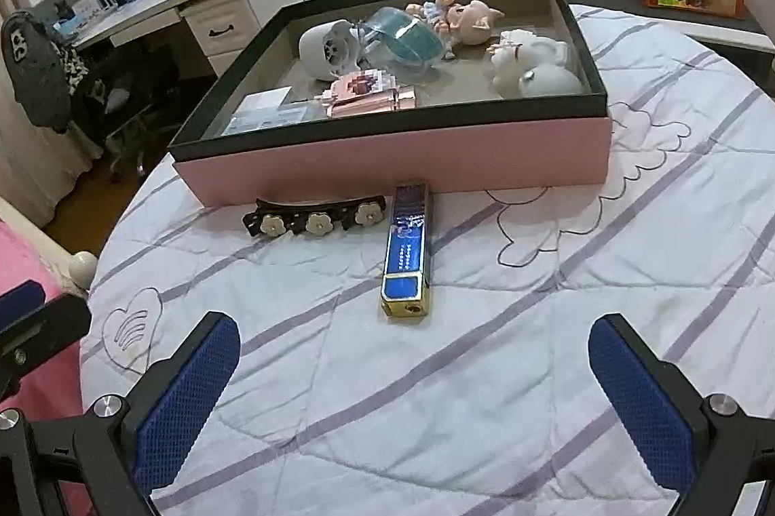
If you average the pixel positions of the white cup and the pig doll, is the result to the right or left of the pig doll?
left

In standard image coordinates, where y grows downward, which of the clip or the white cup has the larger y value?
the clip

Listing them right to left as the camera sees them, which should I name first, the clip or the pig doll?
the pig doll

